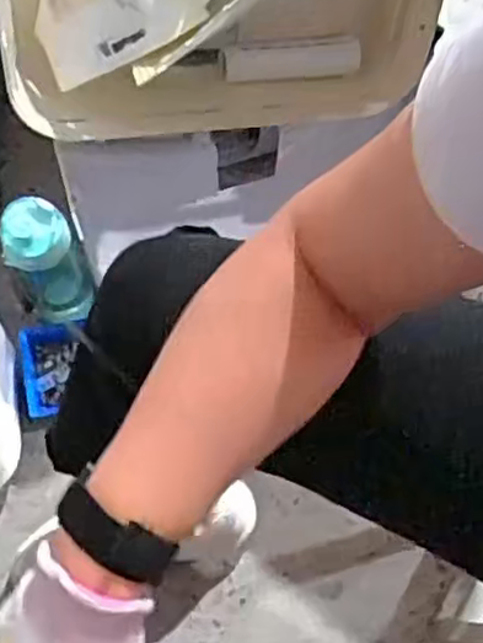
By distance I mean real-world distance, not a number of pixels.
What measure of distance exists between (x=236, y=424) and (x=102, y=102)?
1.787 ft

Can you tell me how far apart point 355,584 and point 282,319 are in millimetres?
628

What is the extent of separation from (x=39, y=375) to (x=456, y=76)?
73.4 cm

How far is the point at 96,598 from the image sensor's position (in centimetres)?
38.7

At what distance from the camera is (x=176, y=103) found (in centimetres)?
85.2

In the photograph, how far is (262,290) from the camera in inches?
15.96

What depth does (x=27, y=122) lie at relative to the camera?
839 mm

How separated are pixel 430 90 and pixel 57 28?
603mm

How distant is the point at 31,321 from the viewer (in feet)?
3.229

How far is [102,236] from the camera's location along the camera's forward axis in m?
1.044

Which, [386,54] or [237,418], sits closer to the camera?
[237,418]

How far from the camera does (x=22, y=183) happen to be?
1035 millimetres

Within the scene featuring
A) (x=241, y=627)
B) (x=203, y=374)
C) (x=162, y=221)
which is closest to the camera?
(x=203, y=374)

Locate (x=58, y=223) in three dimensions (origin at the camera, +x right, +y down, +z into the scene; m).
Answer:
(-0.190, -0.102, 0.815)

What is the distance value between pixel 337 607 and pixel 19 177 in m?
0.668

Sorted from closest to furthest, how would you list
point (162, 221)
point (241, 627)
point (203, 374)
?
point (203, 374)
point (241, 627)
point (162, 221)

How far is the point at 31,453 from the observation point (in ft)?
3.113

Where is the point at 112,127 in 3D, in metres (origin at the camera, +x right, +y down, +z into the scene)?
(-0.141, -0.213, 0.854)

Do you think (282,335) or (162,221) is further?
(162,221)

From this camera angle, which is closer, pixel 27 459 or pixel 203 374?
pixel 203 374

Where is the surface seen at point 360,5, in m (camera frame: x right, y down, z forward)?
(0.138, -0.367, 0.896)

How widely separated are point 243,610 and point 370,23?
69.8 centimetres

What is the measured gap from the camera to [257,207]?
3.482 ft
